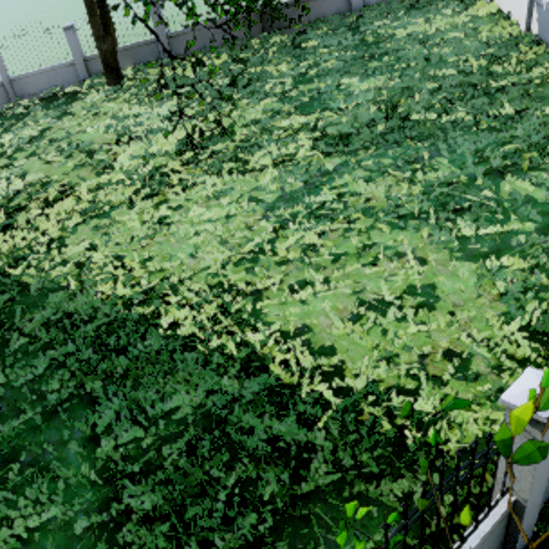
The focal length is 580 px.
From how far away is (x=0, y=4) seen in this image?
195ft

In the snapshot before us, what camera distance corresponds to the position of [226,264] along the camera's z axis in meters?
12.5

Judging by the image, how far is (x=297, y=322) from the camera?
10.7 metres

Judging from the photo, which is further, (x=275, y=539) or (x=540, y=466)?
(x=275, y=539)

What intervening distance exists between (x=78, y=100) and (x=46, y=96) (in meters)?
2.05

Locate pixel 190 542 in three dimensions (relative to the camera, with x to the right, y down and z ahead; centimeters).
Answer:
(-104, 342, 689)

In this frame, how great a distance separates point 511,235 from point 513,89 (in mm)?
6151

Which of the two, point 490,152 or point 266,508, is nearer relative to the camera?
point 266,508

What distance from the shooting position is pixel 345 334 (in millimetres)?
10237

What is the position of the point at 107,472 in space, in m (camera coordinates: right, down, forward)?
(-2.53, 3.01, 8.21)

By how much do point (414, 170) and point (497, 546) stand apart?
937 centimetres

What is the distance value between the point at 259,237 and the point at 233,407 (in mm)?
4804

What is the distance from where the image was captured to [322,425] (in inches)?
329

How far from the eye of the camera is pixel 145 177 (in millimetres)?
16873

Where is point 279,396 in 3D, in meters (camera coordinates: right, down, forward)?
(0.06, 1.97, 9.28)

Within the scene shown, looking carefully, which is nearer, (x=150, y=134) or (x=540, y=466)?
(x=540, y=466)

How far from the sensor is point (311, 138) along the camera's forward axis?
1675cm

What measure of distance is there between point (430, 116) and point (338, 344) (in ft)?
26.9

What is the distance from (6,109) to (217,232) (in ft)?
60.8

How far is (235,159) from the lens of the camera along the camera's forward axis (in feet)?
54.5

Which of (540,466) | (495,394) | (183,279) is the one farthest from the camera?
(183,279)

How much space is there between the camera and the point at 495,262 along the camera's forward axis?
10.9m

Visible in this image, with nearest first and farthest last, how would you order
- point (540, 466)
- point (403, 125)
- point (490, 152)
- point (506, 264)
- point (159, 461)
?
point (540, 466), point (159, 461), point (506, 264), point (490, 152), point (403, 125)
